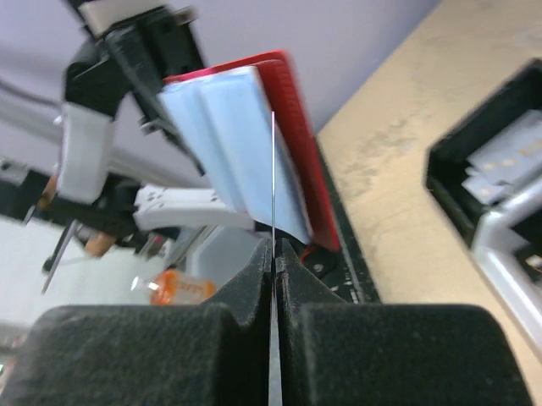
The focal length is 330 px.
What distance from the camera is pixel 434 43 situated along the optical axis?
587 mm

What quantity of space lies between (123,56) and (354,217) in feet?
1.448

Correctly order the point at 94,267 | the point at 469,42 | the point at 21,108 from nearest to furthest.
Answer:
the point at 469,42 < the point at 21,108 < the point at 94,267

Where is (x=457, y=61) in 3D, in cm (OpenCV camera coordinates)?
(29.1, -23.5, 52.8)

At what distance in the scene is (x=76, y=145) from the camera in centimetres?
41.9

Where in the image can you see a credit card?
(273,178)

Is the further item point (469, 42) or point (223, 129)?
point (469, 42)

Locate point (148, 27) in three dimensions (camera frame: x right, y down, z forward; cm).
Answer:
(-9.7, -13.7, 25.0)

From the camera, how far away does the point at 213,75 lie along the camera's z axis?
0.169 metres

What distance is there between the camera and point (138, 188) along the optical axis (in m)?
0.556

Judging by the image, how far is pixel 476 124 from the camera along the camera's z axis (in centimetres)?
38.7

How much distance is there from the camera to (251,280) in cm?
9.3

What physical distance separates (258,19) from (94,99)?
15.98 inches

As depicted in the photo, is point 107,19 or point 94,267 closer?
point 107,19

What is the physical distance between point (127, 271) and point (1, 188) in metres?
2.022

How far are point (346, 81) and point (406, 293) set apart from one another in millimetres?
501

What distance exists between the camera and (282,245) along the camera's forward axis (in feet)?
0.423

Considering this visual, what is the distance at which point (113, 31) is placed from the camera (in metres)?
0.250
